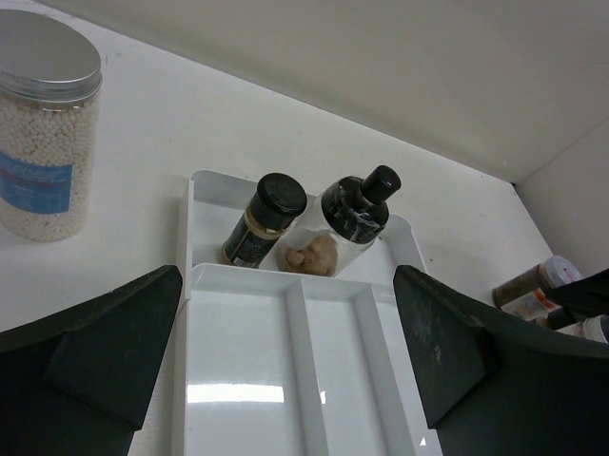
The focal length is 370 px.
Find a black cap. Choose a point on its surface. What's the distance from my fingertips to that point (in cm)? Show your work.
Where the fingertips would meet: at (285, 274), depth ≈ 14.9 cm
Black cap: at (278, 201), depth ≈ 27.2 cm
Forward = object depth - fingertip depth = 27.2 - 14.9 = 12.3 cm
Right of the fingertips ≈ -0.9 cm
Down from the fingertips ≈ -4.0 cm
Distance = √(forward² + right² + down²) = √(12.3² + (-0.9)² + (-4.0)²) = 13.0 cm
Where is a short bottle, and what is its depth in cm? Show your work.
Location: (341, 225)
Edges: (315, 201), (368, 247)
Size in the image = √((368 - 315)² + (247 - 201)²) = 70 px
Real size ≈ 6.2 cm
Distance = focal length × real size / size in the image = 370 × 6.2 / 70 = 32.8 cm
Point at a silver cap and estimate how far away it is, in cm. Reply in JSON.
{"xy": [49, 64], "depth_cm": 19.1}
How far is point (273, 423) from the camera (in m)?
0.286
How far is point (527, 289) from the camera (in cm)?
48.2
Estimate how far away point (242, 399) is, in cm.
28.5
